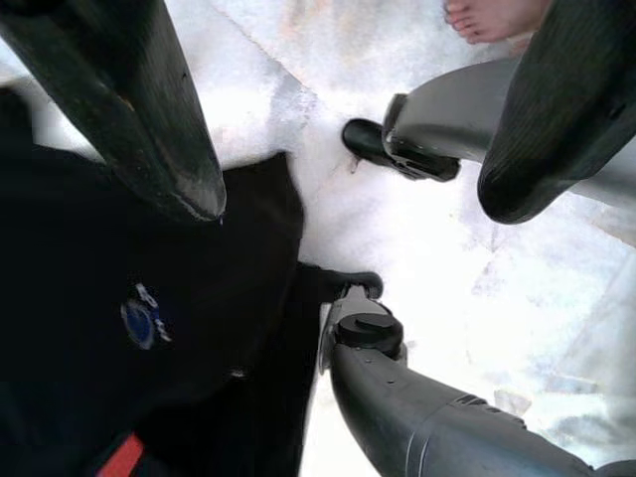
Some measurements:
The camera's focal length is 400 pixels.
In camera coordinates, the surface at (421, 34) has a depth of 66.6 cm.
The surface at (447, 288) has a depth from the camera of 69.7 cm.
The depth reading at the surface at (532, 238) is 69.6 cm.
